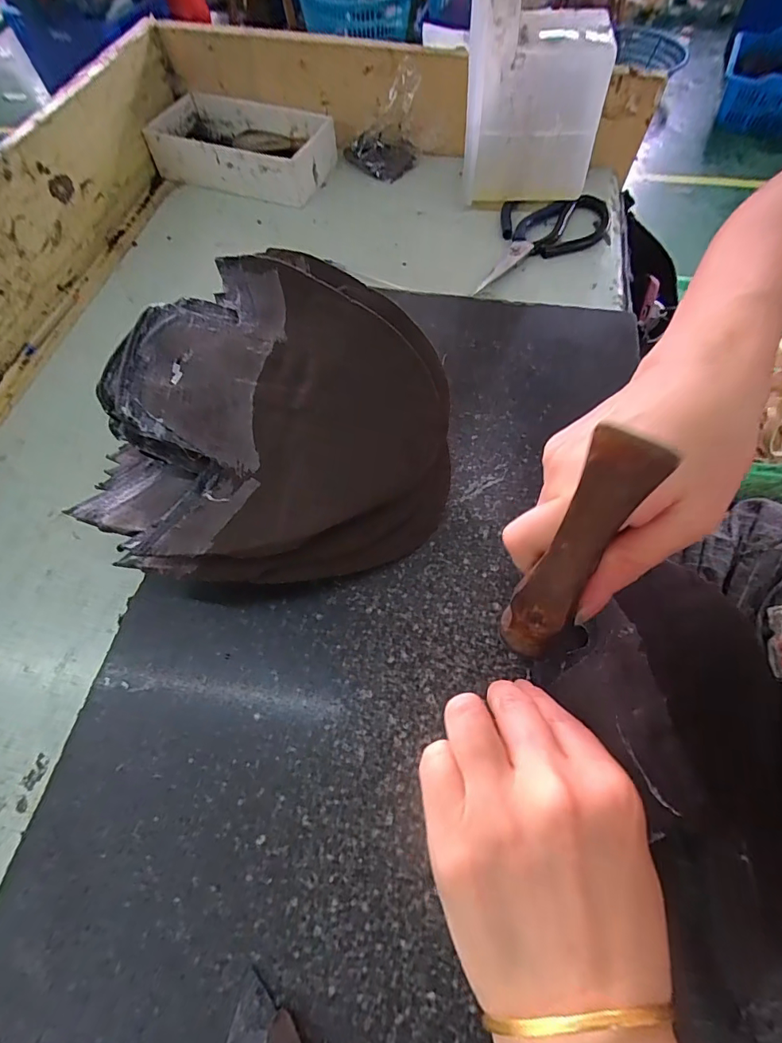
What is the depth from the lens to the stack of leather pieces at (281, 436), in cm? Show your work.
Opposite edges: (66, 511), (442, 511)
Physical size across the line of sight: about 23.1 cm
Size in pixels = 442 - 66 = 376 px
Focal length: about 470 px
Distance from the camera = focal length * physical size / size in pixels = 470 * 23.1 / 376 = 28.9 cm
